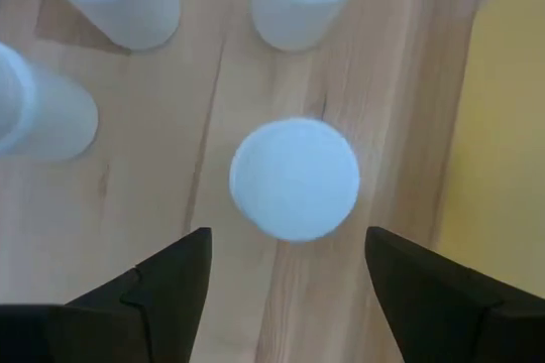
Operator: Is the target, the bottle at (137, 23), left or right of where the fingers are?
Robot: left
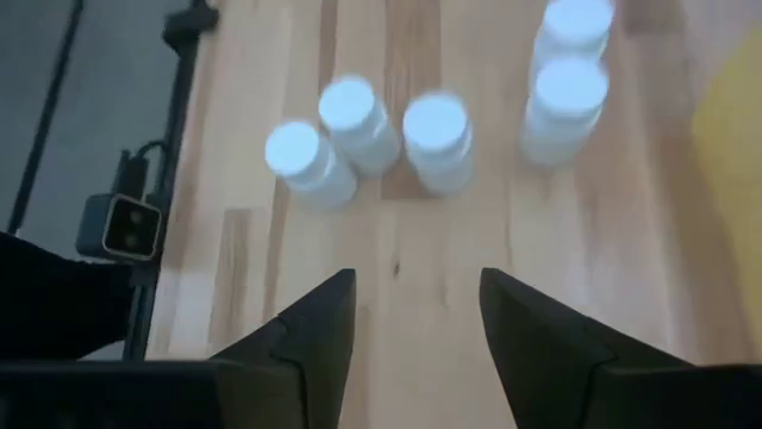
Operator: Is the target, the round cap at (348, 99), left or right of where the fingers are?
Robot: left
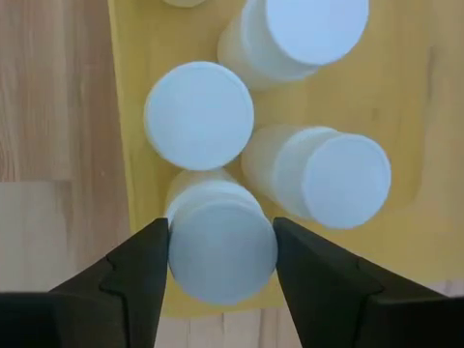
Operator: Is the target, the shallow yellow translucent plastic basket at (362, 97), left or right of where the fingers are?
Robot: right
